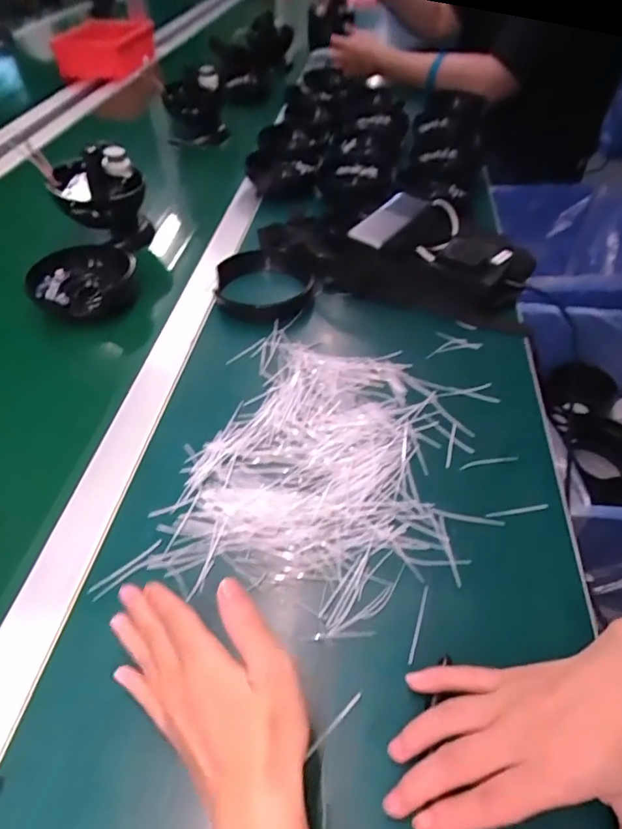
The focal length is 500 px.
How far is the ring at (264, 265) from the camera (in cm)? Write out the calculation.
Edges: (216, 287), (314, 287)
Physical span ≈ 11.5 cm
Span in pixels = 314 - 216 = 98 px
Distance from the camera = focal length * physical span / span in pixels = 500 * 11.5 / 98 = 58.7 cm
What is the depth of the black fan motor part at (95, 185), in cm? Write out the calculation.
Edges: (46, 185), (145, 185)
Physical span ≈ 12.9 cm
Span in pixels = 145 - 46 = 99 px
Distance from the camera = focal length * physical span / span in pixels = 500 * 12.9 / 99 = 65.2 cm
